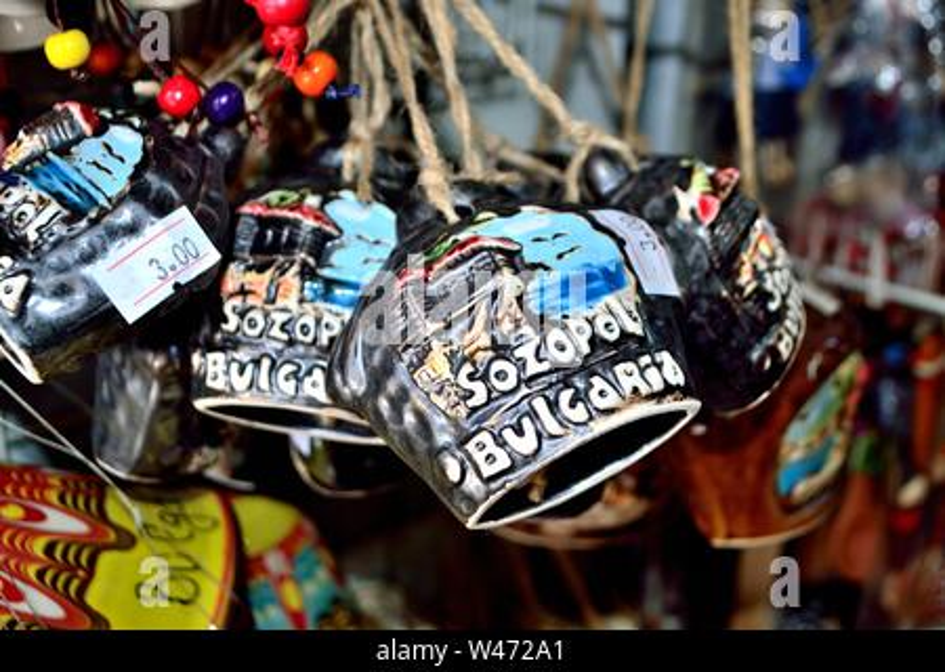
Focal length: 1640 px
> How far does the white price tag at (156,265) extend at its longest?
1 in
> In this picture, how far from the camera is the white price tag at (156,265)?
14 in
